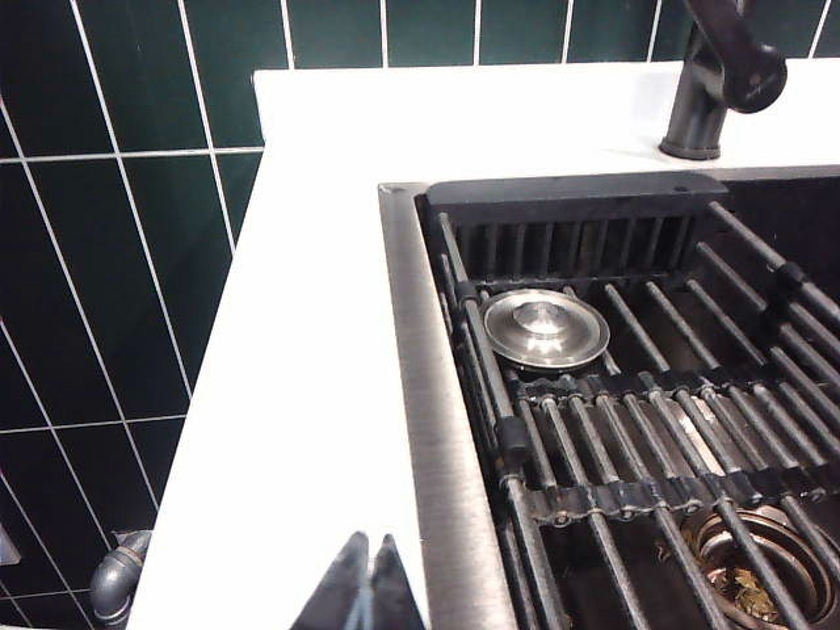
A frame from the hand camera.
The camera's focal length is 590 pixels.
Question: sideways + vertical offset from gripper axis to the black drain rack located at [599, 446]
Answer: Right: 9.5 cm / down: 13.2 cm.

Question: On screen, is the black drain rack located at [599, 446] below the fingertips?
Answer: No.

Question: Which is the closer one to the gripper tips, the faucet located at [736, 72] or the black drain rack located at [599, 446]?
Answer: The black drain rack.

